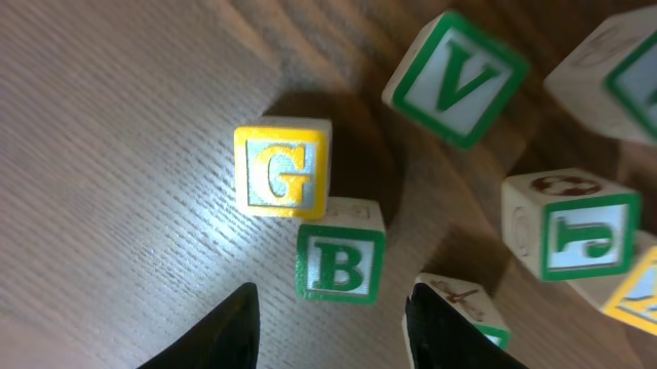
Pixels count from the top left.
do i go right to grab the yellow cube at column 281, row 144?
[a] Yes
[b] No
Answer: [b]
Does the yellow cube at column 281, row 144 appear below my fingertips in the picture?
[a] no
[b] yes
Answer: [a]
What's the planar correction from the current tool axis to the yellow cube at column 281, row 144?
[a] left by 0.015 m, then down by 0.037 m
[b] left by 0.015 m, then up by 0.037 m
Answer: [b]
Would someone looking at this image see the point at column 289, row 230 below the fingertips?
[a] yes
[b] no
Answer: [b]
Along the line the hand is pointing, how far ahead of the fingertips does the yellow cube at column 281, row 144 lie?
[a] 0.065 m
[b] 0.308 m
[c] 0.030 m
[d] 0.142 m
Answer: [c]
